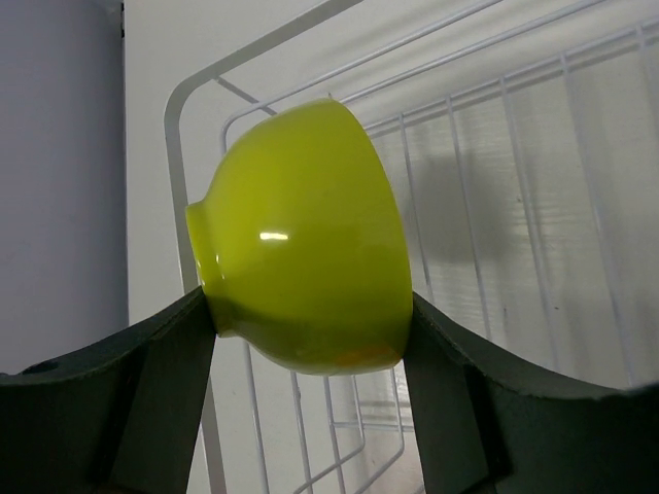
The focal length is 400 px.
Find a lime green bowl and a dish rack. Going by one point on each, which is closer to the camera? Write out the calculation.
Lime green bowl: at (296, 228), depth ≈ 11.0 cm
Dish rack: at (559, 124), depth ≈ 22.0 cm
Comparison: 11.0 < 22.0
Closer to the camera: lime green bowl
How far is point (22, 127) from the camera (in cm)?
38.3
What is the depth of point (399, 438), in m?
0.270
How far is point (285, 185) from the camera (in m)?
0.112
